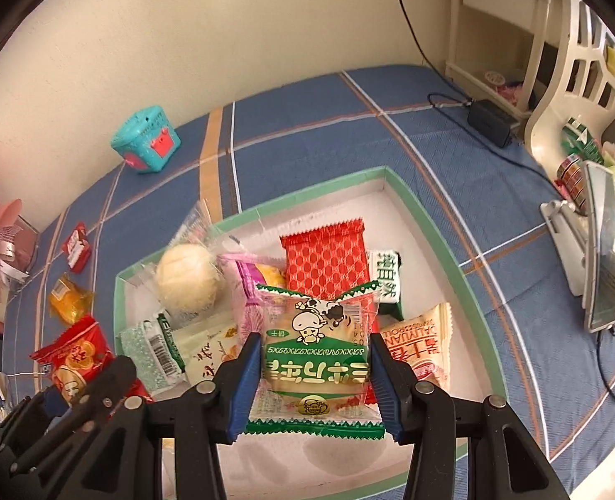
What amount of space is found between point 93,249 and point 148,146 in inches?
6.85

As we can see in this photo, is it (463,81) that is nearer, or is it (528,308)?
(528,308)

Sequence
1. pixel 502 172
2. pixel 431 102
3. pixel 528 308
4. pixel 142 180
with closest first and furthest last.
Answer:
pixel 528 308
pixel 502 172
pixel 431 102
pixel 142 180

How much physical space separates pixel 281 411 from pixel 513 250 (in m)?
0.238

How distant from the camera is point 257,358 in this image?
9.9 centimetres

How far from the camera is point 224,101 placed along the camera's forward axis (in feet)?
1.325

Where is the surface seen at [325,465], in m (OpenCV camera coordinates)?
(0.012, 0.154, 0.135)

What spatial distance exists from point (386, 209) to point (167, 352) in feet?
0.734

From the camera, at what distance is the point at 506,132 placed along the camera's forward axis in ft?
0.735

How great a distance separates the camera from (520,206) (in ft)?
0.671

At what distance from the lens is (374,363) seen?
0.097 meters

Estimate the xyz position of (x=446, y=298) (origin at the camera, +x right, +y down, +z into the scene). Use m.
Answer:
(0.109, 0.037, 0.177)

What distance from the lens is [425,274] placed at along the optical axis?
19.0cm

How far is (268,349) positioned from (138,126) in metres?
0.352

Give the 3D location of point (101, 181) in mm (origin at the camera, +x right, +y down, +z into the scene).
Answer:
(-418, -151, 382)

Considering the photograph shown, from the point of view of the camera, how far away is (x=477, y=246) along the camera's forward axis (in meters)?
0.194

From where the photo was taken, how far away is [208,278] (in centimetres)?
17.6

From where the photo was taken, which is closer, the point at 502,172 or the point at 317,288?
the point at 317,288

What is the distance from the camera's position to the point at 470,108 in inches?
10.11

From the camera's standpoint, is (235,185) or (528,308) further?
(235,185)

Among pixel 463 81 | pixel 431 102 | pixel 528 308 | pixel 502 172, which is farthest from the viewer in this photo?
pixel 463 81

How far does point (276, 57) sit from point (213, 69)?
114 millimetres

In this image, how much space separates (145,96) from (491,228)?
56.4 centimetres
